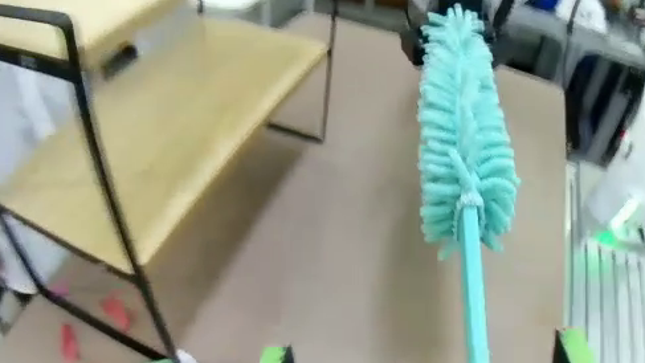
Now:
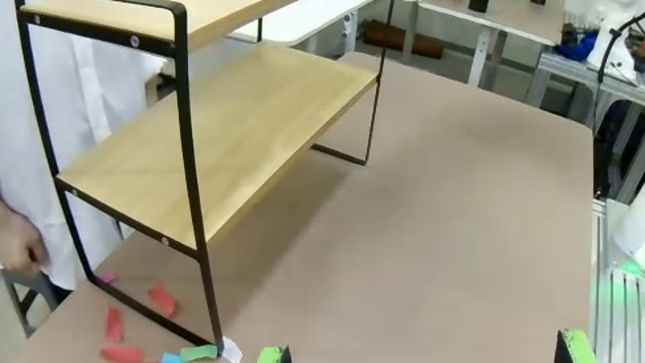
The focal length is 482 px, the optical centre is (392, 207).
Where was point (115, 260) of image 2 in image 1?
[66, 270]
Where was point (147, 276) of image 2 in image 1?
[97, 285]
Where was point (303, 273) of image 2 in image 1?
[260, 271]
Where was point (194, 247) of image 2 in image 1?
[131, 271]
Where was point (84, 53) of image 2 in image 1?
hidden
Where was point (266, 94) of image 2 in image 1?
[209, 78]
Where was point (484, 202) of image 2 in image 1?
hidden
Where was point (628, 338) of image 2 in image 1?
[605, 313]
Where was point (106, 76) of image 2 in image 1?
hidden
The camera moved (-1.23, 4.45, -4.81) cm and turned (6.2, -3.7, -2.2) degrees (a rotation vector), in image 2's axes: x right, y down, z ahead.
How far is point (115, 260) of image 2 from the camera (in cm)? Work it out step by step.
Match in image 1: (66, 270)
Lens distortion: too large to triangulate
Estimated depth ≈ 54.4 cm
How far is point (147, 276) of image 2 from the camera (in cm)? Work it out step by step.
Match in image 1: (97, 285)
Lens distortion: too large to triangulate
Estimated depth ≈ 53.6 cm
